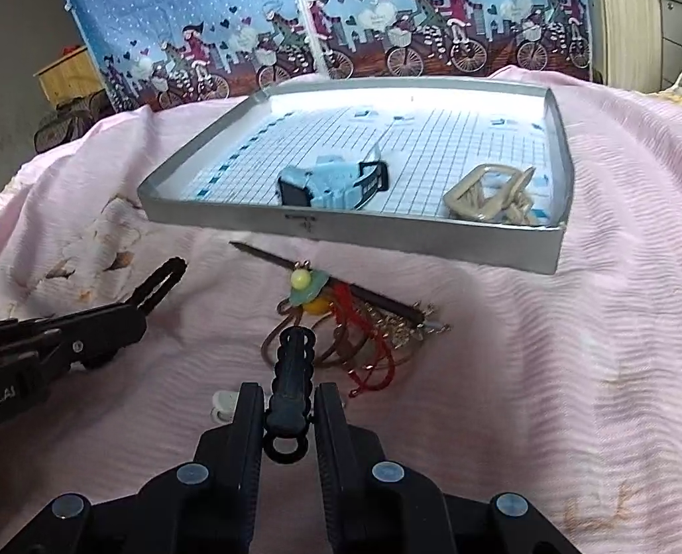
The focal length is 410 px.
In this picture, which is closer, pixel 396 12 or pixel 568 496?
pixel 568 496

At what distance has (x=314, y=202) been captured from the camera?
0.257 metres

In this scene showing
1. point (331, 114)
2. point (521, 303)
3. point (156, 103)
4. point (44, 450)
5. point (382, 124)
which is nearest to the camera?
point (44, 450)

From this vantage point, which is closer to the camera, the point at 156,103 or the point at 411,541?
the point at 411,541

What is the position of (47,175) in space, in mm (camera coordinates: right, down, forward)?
(-395, -145, 440)

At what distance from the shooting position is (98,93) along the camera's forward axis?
1.189 m

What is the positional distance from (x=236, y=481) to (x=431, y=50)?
3.513 ft

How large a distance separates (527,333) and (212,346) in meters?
0.161

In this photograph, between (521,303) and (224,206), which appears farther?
(224,206)

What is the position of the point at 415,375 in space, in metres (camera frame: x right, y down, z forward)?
(0.033, 0.042, 0.171)

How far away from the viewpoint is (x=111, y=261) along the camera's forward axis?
298 mm

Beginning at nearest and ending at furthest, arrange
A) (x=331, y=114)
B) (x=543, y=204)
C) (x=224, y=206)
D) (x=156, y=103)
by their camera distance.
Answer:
(x=543, y=204) → (x=224, y=206) → (x=331, y=114) → (x=156, y=103)

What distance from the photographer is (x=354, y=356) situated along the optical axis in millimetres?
186

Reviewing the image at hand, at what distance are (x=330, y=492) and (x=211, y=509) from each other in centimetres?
2.4

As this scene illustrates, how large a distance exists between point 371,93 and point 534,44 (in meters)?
0.756

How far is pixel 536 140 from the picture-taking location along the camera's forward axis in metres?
0.326

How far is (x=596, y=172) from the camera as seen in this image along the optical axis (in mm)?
270

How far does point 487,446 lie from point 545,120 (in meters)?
0.333

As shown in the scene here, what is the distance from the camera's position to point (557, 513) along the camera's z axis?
108mm

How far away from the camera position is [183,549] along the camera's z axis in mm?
56

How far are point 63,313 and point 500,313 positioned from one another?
0.970 feet

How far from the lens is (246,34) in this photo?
945 mm

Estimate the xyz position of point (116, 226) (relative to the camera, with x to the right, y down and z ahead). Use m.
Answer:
(-0.199, -0.048, 0.325)
